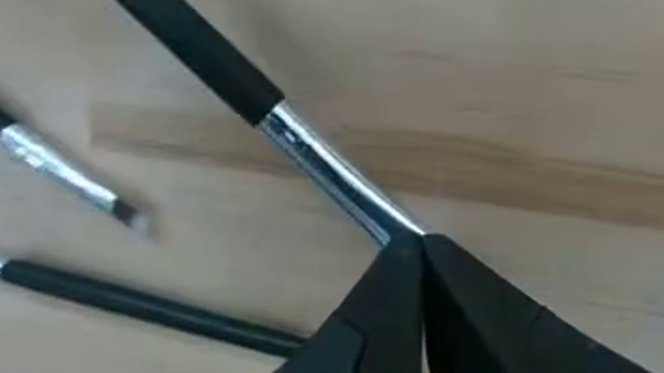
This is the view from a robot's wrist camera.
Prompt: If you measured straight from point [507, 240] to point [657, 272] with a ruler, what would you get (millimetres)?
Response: It comes to 26 millimeters.

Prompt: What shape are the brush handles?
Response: Long, thin and rod-like.

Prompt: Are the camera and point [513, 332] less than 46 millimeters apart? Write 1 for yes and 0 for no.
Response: 0

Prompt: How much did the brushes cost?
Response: Can't tell from the photo.

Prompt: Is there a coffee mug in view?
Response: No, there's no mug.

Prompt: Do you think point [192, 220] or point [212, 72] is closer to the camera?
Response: Point [212, 72] is the nearer one.

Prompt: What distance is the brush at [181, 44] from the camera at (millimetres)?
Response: 106 millimeters or so.

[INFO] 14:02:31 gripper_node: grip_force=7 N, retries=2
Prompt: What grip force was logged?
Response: The logged grip force was 7 N.

